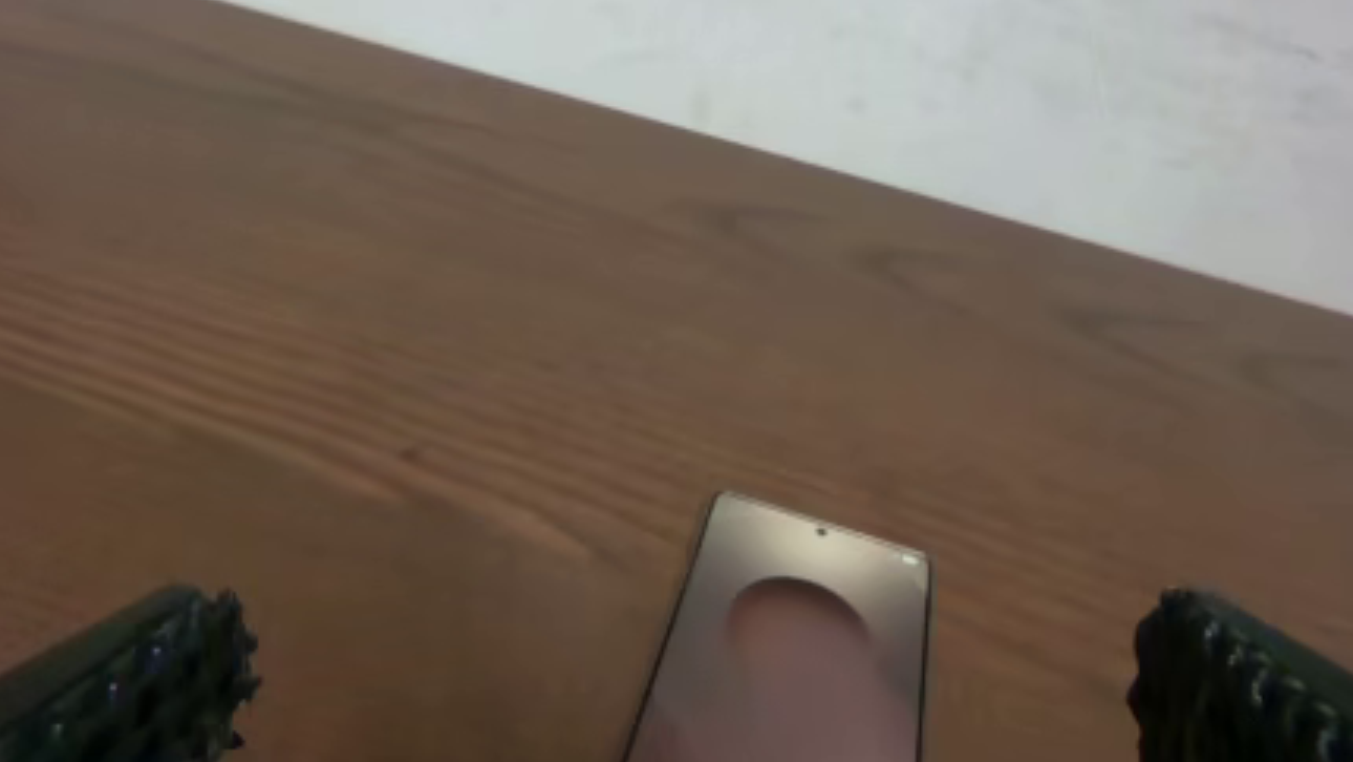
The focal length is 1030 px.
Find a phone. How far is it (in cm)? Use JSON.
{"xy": [772, 750], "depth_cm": 27.3}
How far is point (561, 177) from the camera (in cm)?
53.2
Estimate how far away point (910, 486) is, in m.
0.39
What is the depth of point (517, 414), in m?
0.37
